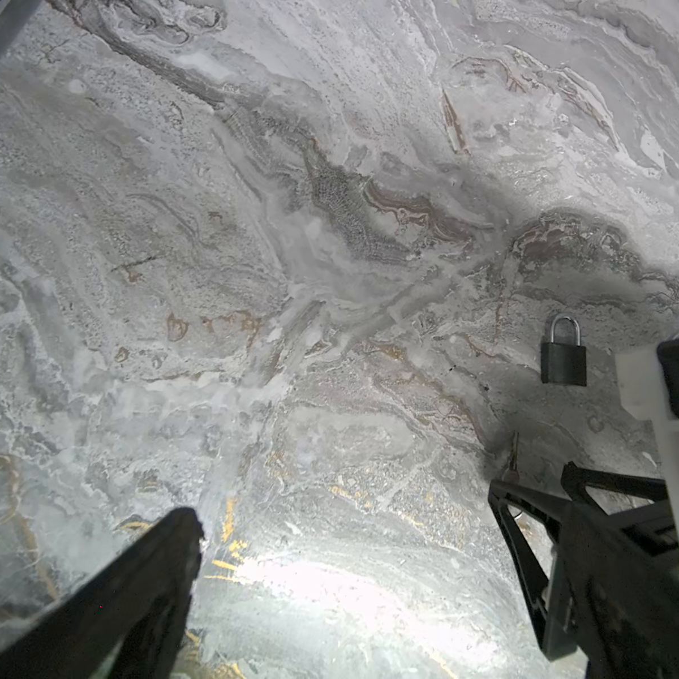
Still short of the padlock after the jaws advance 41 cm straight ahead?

no

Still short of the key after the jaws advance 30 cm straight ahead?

no

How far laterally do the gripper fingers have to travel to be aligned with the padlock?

13.4 cm right, approximately.

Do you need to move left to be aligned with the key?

no

